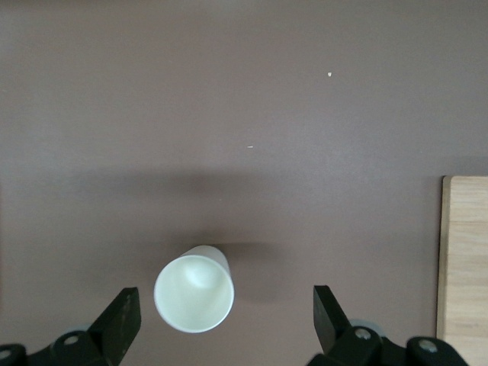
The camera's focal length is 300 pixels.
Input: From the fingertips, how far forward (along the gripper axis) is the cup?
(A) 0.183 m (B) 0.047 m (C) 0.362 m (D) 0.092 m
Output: A
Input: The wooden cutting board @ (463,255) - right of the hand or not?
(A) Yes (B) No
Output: A
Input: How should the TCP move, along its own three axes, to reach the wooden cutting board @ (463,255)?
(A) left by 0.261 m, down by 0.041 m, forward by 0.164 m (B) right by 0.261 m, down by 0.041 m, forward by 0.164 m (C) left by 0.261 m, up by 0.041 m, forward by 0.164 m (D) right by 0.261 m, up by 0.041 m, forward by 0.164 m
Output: B
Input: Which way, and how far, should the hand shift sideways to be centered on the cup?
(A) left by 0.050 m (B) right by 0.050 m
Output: A
